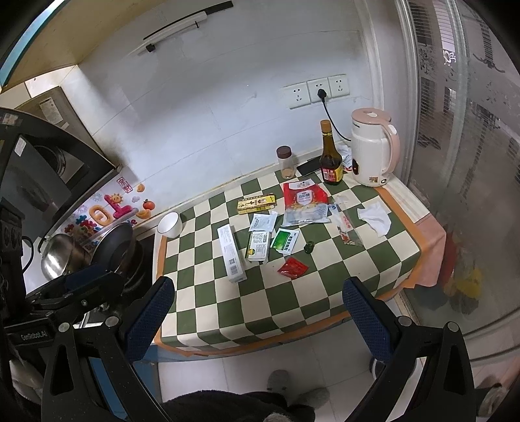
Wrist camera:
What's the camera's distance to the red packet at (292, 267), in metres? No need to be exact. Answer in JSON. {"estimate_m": 0.55}
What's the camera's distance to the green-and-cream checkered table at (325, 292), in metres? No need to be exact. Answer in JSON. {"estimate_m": 0.48}
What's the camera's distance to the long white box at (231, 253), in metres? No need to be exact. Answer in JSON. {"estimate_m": 0.64}
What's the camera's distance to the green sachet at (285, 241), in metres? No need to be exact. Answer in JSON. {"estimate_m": 0.62}
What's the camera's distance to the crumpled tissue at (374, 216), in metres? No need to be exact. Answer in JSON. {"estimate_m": 0.55}
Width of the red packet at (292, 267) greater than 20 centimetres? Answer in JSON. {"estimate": false}
